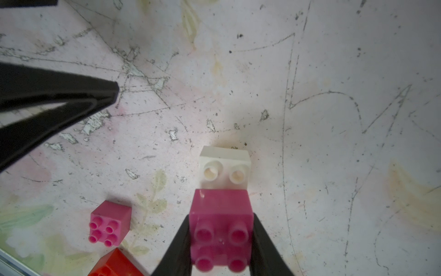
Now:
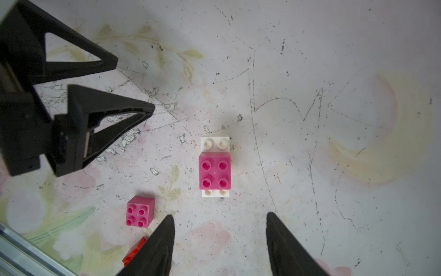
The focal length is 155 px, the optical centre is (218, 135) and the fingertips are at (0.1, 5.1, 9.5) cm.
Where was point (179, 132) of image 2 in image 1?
[170, 124]
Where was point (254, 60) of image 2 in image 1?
[307, 19]
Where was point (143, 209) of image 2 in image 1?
[112, 226]
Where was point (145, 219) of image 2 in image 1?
[115, 236]
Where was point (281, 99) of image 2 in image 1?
[337, 95]
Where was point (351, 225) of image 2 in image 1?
[385, 273]
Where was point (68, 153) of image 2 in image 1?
out of view
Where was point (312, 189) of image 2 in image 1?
[348, 226]
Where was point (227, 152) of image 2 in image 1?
[245, 191]
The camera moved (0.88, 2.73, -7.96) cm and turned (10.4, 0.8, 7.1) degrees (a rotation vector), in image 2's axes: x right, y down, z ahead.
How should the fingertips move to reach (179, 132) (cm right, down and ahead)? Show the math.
Match in image 1: (170, 124)
Lens distortion: small
With the camera's turn undone = (170, 124) rotated by (-10.4, -0.8, -7.1) degrees = (168, 158)
Disparity in y = 158 - 132 = 26 px
Pixels from centre = 158 - 135 = 23 px
Depth = (focal length * move down - pixels from centre * move ahead) / disparity = (155 * 2.73 - 23 * (-7.96)) / 26 = (423.15 - (-183.08)) / 26 = 606.23 / 26 = 23.3 cm
Right of the camera = (x - centre x) * depth / focal length = (179 - 218) * 23.3 / 155 = -5.9 cm
Down from the camera = (y - centre y) * depth / focal length = (132 - 135) * 23.3 / 155 = -0.5 cm
Offset = (right, down, depth) - fingertips = (-5.9, -0.5, 23.3) - (0.1, 5.1, 9.5) = (-6.0, -5.6, 13.8) cm
Between the fingers? no
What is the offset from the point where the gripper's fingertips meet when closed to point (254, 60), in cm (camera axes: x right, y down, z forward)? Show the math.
Match in image 1: (307, 19)
Lens distortion: small
With the camera's turn undone = (307, 19) rotated by (-10.4, -0.8, -7.1) degrees = (283, 50)
Disparity in x = 283 - 254 = 29 px
Pixels from centre = 283 - 218 = 65 px
Depth = (focal length * move right - pixels from centre * move ahead) / disparity = (155 * 0.88 - 65 * (-7.96)) / 29 = (136.4 - (-517.4)) / 29 = 653.8 / 29 = 22.5 cm
Right of the camera ~ 5.2 cm
Down from the camera ~ -10.1 cm
Offset = (right, down, depth) - fingertips = (5.2, -10.1, 22.5) - (0.1, 5.1, 9.5) = (5.1, -15.2, 13.0) cm
Between the fingers? no
